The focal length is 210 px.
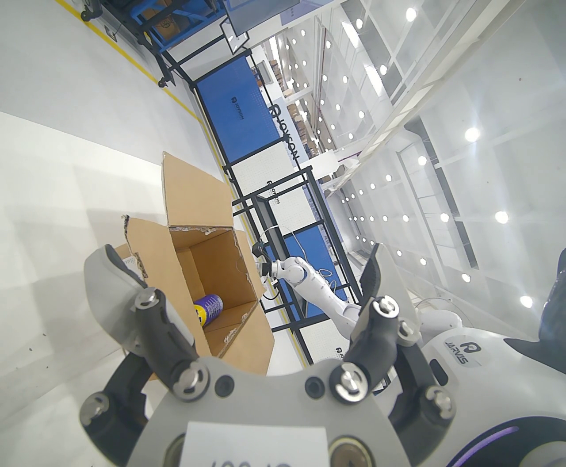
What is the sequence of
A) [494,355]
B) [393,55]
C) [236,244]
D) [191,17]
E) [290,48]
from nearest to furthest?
1. [494,355]
2. [236,244]
3. [191,17]
4. [393,55]
5. [290,48]

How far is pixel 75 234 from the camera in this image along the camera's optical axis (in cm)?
34.6

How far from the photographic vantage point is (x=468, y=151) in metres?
3.811

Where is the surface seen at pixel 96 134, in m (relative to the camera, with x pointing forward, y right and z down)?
(1.259, -1.089, -0.643)

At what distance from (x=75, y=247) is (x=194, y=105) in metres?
3.644

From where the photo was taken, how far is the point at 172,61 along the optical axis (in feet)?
9.196

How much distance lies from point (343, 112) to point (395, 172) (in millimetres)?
2032

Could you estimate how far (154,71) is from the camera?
2348 millimetres

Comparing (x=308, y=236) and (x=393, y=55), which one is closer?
(x=308, y=236)

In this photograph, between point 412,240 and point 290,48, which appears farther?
point 412,240

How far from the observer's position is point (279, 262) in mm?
861

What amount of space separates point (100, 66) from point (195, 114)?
171.6cm

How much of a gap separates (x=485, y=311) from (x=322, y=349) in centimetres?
380.4

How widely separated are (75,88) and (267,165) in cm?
242.3

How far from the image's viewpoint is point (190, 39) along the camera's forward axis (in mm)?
2692

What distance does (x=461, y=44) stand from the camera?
9.832 ft

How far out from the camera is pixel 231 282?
0.631 metres

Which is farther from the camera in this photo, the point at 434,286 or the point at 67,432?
the point at 434,286

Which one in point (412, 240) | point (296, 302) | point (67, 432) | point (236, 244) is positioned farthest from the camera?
point (412, 240)

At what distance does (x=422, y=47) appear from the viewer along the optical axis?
3.351 meters

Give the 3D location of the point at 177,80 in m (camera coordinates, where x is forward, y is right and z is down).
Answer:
(2.929, -1.337, -2.249)

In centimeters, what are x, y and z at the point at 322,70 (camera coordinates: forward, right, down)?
(490.6, 124.5, -399.5)

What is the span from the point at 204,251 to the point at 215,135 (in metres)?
3.302
